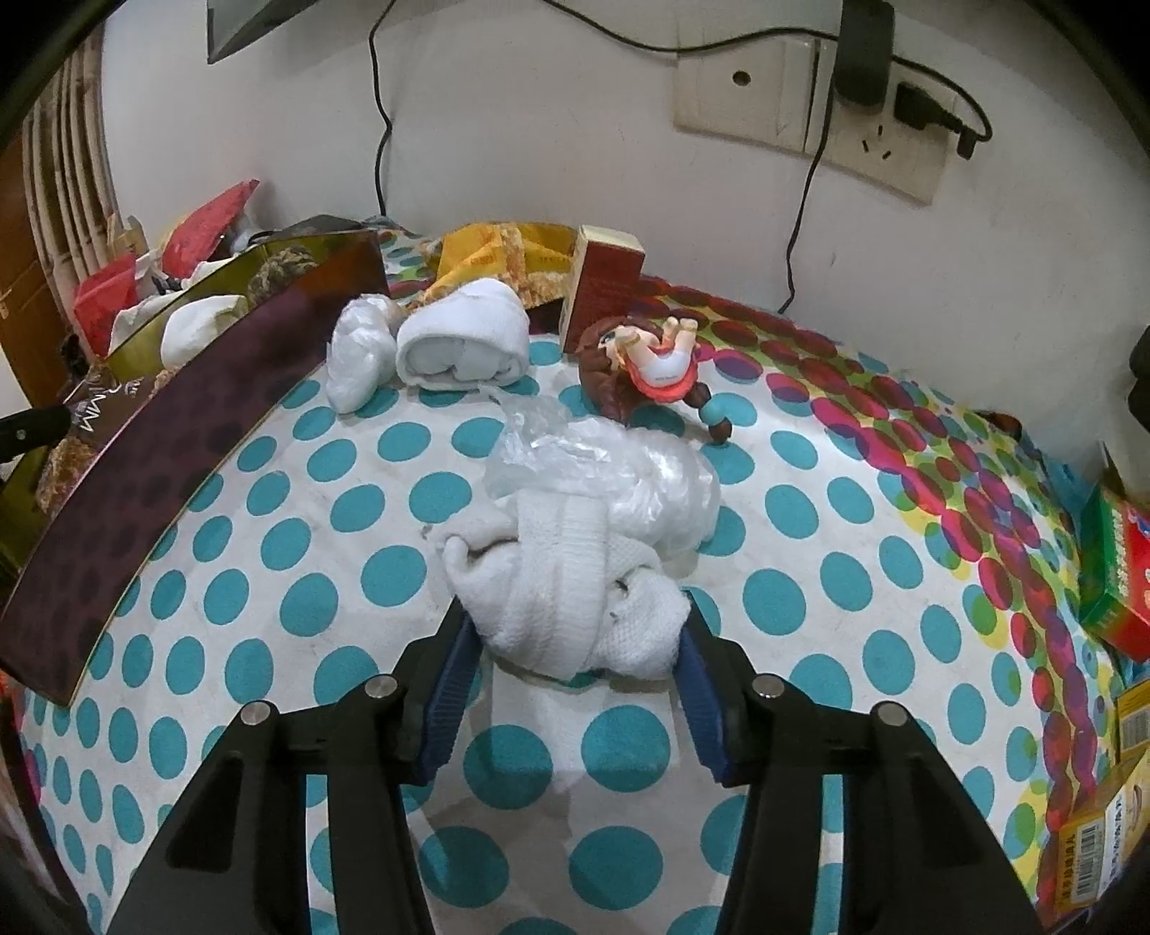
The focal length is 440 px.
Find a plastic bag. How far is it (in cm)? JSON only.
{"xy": [656, 485], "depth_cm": 12.0}
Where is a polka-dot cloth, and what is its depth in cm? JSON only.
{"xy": [573, 810], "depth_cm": 9.5}
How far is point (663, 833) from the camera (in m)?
0.090
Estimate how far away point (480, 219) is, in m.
0.338
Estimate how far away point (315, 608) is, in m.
0.131
